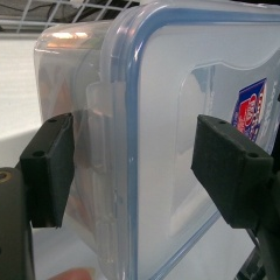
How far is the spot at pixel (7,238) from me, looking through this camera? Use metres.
0.050 metres

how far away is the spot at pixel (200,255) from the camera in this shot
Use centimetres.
51.8 centimetres

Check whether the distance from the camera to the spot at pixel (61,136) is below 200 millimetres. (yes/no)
yes

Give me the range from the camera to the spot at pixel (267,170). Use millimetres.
78 millimetres

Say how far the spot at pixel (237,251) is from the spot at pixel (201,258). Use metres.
0.133 metres

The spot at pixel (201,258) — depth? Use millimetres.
517 millimetres

